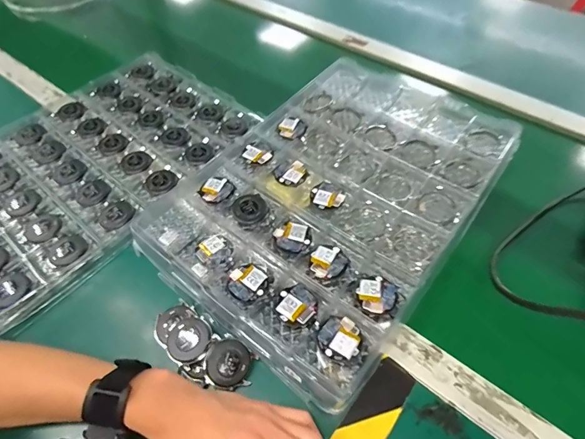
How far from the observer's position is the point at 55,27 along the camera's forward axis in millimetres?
939

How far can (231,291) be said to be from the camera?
0.381 metres

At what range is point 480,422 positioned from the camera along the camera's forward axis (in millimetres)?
336

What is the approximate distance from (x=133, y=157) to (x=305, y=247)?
11.57 inches

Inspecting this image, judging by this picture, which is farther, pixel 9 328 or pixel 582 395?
pixel 582 395

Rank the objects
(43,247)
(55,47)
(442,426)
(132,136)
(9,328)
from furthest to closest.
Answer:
(55,47) > (132,136) > (43,247) > (9,328) > (442,426)

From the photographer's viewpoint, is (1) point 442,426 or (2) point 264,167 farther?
(2) point 264,167

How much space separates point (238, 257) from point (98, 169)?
0.257 meters

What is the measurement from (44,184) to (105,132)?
0.370 ft

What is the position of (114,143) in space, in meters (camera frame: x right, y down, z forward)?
(-0.261, -0.112, 0.538)

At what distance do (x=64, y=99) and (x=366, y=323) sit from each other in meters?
0.582

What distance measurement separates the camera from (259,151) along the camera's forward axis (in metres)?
0.498

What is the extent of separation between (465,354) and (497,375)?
0.048 metres

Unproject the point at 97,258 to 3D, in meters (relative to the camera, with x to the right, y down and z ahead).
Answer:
(-0.233, 0.047, 0.439)

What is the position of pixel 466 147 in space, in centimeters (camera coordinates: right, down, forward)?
(23.5, -9.7, 49.5)

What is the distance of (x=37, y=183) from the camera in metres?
0.509

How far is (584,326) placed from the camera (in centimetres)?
48.9

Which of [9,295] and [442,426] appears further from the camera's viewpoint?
[9,295]

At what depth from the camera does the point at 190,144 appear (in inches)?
21.02

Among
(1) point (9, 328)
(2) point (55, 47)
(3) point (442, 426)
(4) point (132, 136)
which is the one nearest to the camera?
(3) point (442, 426)

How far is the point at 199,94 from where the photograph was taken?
60.0 centimetres

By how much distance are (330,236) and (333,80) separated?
0.316 meters

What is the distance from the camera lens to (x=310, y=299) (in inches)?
14.75
